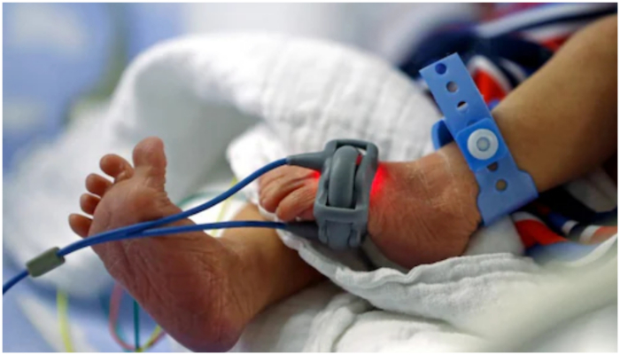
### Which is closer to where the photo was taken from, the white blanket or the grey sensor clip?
The grey sensor clip

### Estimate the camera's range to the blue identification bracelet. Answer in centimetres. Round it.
31 cm

